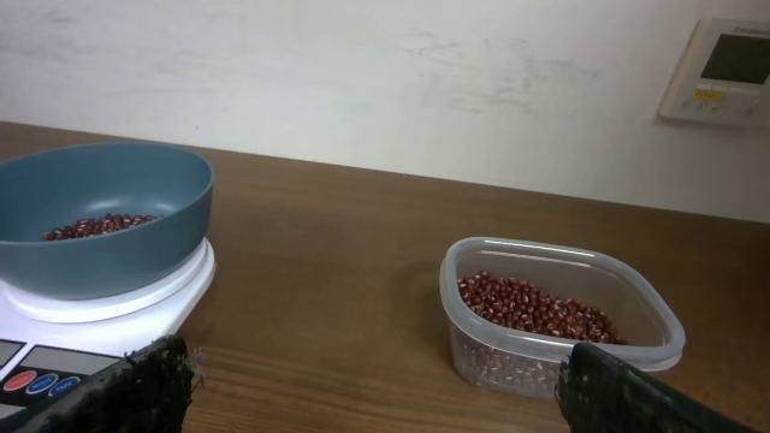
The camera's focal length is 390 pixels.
1. How far must you still advance to be level with the scale at pixel (65, 337)? In centimeters, please.
13.4
2. Operator check: the scale at pixel (65, 337) left or right of TCP?
left
